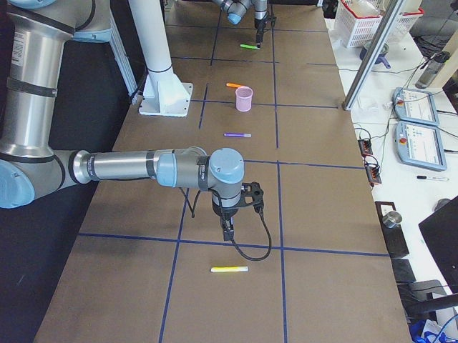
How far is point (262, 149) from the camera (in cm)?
128.2
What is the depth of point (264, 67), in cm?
166.3
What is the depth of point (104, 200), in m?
1.12
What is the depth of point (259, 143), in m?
1.30
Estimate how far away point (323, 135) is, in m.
1.34
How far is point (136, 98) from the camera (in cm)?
145.9
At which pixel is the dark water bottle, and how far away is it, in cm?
(431, 68), 164.3 cm
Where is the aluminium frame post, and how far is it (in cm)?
(348, 104), 141.1 cm
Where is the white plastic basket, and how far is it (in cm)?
(356, 20), 180.6 cm
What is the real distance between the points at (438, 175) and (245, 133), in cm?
97.8
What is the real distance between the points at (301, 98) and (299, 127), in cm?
22.4
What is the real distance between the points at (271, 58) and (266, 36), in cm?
26.9
